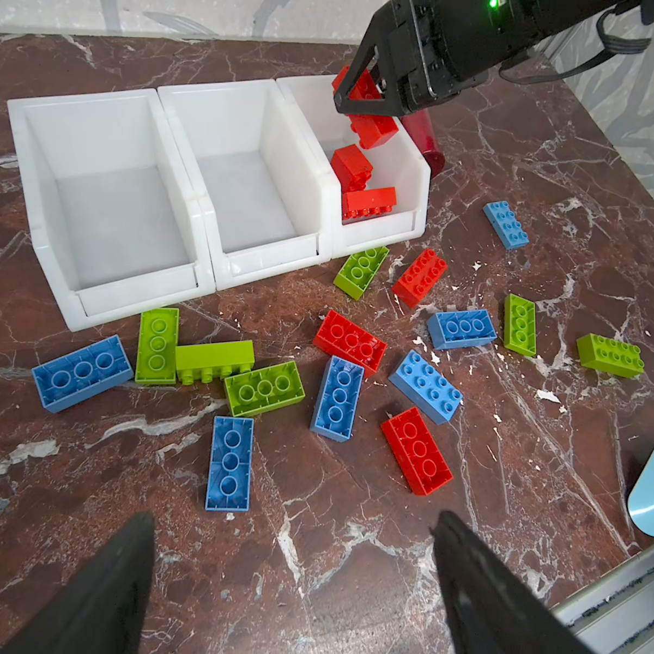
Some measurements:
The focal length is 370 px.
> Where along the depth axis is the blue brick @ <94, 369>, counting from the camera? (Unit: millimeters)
Roughly 296 mm from the viewpoint.
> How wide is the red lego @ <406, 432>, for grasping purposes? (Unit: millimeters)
Probably around 38 mm.
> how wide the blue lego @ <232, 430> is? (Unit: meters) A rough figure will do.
Around 0.03 m, I'd say.
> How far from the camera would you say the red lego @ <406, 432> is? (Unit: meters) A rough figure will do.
The red lego @ <406, 432> sits about 0.33 m away.
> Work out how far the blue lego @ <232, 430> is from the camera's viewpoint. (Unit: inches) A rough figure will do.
12 in.
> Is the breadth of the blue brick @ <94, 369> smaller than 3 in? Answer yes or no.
yes
